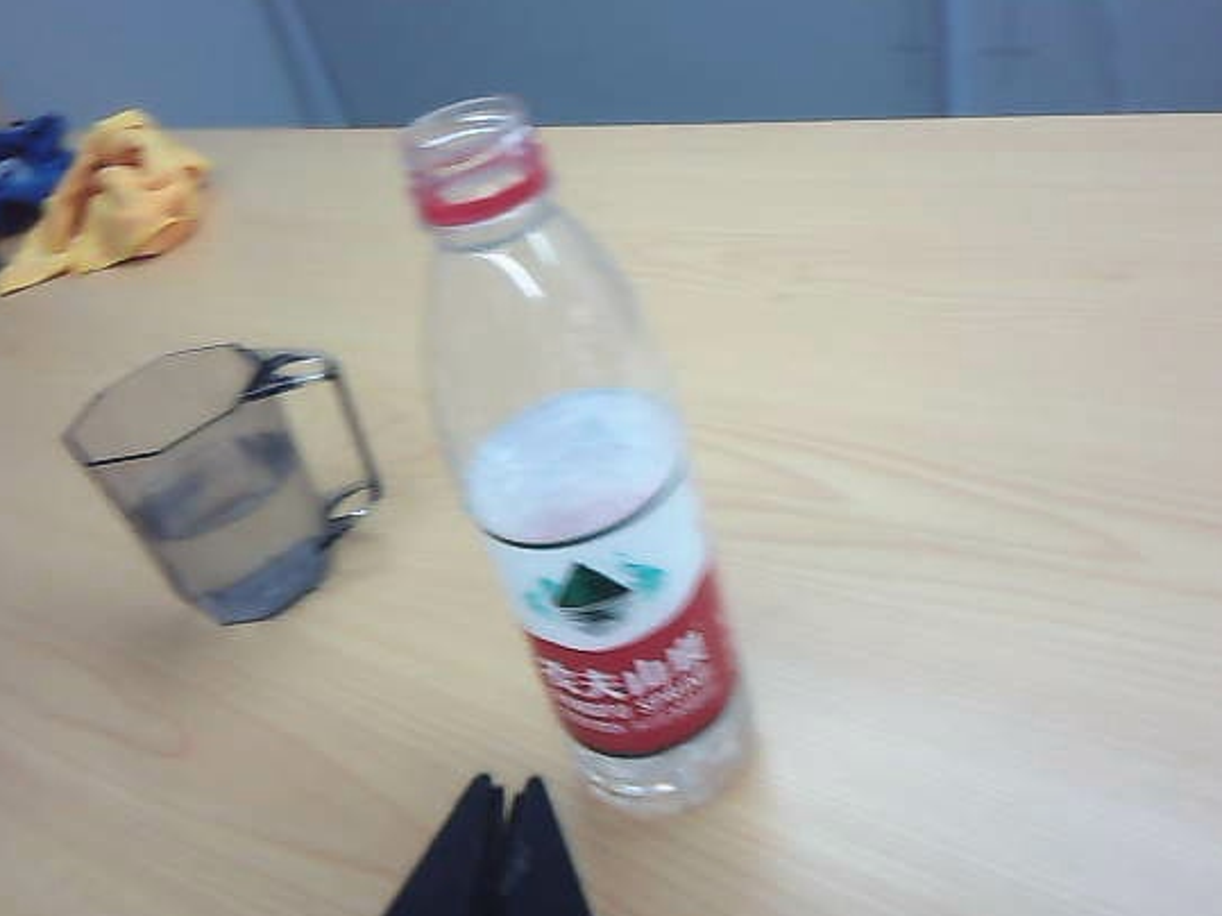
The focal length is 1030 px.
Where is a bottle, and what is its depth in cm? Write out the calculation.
Position in the image: (558, 422)
Edge pixels: (463, 491), (678, 419)
Span in the image = √((678 - 463)² + (491 - 419)²) = 227 px
True span ≈ 5.7 cm
Distance from the camera = focal length × true span / span in the image = 1030 × 5.7 / 227 = 25.9 cm
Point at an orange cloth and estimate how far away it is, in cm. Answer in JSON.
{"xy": [125, 202], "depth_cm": 82.9}
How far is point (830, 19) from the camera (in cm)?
186.2
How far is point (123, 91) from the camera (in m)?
2.202
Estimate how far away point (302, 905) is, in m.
0.340
